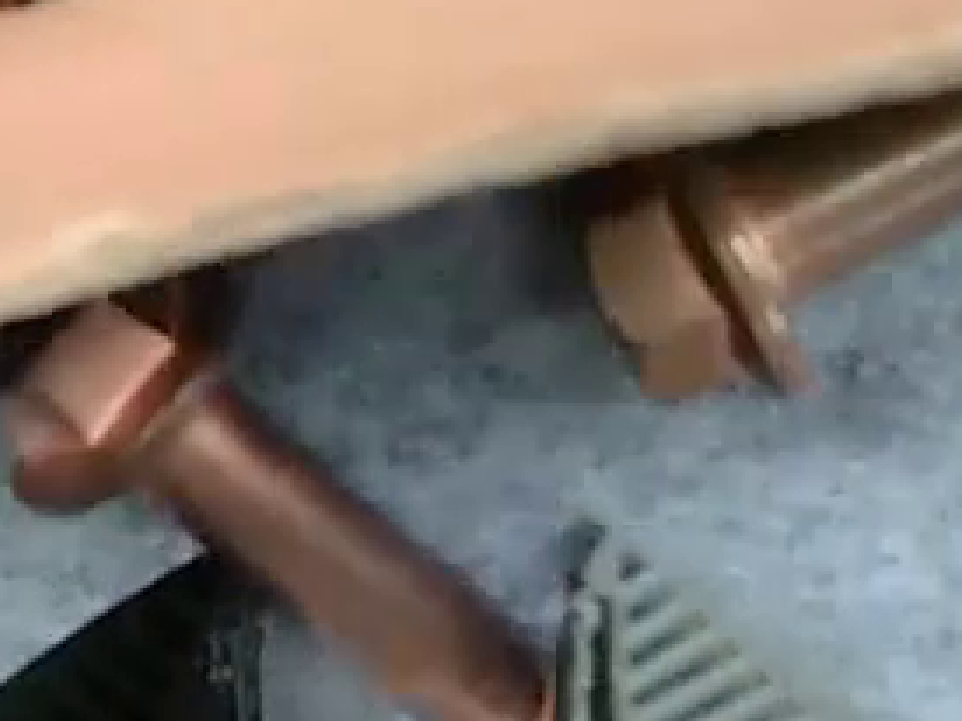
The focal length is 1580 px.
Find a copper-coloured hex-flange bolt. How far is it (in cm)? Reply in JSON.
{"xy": [127, 407], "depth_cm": 10.8}
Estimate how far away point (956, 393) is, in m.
0.11
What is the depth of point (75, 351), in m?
0.11
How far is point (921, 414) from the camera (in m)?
0.11
